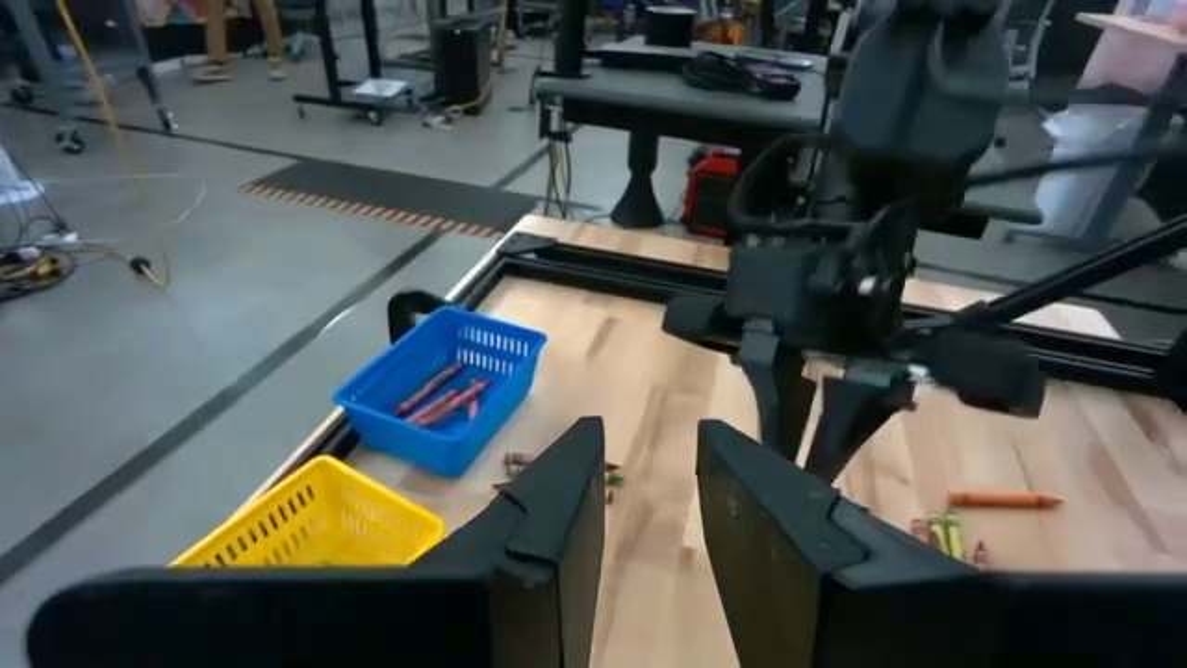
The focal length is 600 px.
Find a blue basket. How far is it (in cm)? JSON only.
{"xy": [464, 336], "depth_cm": 56.8}
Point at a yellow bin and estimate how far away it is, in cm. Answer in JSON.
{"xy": [327, 520], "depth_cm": 41.0}
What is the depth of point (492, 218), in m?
2.906
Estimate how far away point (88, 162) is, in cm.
322.2
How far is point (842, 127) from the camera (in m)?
0.255
